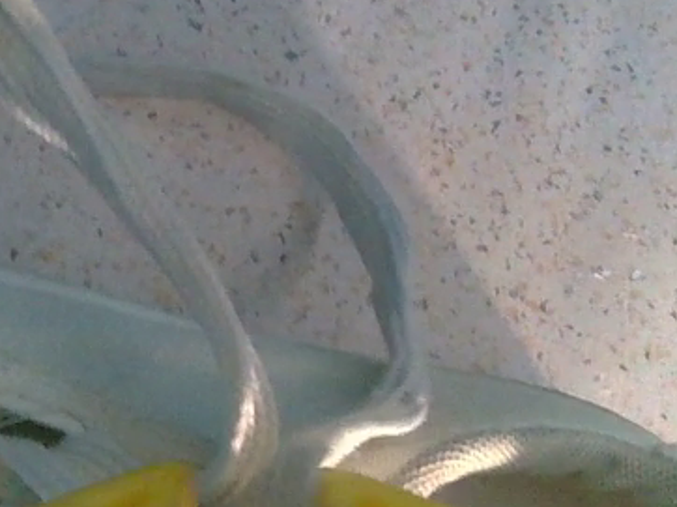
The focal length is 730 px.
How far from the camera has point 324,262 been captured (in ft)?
0.690

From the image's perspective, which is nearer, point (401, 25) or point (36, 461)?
point (36, 461)

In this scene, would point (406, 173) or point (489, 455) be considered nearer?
point (489, 455)

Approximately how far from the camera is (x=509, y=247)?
22.6cm

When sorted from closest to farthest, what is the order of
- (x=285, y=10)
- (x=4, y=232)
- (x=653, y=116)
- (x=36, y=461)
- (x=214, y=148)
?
1. (x=36, y=461)
2. (x=4, y=232)
3. (x=214, y=148)
4. (x=285, y=10)
5. (x=653, y=116)

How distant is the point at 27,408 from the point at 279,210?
107 mm

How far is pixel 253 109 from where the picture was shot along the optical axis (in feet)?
0.722

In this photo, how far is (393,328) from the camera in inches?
8.04

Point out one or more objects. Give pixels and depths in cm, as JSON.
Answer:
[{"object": "table", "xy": [539, 92], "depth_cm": 24.7}]

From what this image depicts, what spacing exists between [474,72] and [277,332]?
11.0cm

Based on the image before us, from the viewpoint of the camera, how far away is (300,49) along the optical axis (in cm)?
23.1

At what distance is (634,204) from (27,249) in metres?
0.185

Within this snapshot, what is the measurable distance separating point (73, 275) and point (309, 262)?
6.6 centimetres

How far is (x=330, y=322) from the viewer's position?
0.673 feet

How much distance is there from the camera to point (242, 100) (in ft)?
0.722

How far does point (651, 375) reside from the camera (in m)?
0.224

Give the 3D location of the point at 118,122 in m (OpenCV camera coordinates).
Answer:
(-0.065, -0.039, 0.208)

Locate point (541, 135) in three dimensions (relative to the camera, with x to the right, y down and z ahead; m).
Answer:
(0.064, -0.038, 0.242)
